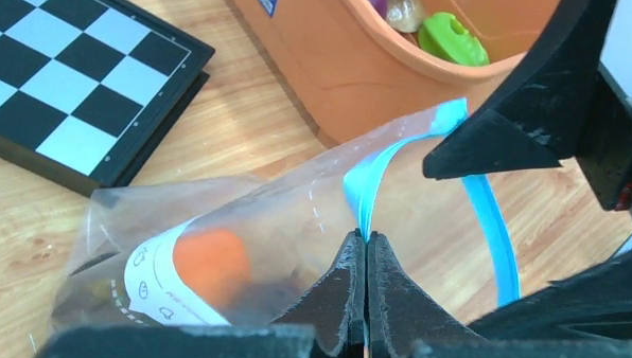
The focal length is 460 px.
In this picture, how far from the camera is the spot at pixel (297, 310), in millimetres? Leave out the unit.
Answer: 87
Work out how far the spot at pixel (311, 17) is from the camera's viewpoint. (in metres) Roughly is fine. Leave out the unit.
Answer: 0.37
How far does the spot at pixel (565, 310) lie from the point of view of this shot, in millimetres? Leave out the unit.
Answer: 130
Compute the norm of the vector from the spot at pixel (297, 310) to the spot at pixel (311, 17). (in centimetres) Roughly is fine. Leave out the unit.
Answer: 32
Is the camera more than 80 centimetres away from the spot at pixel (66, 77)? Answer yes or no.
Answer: no
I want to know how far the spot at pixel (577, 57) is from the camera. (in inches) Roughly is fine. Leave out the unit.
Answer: 7
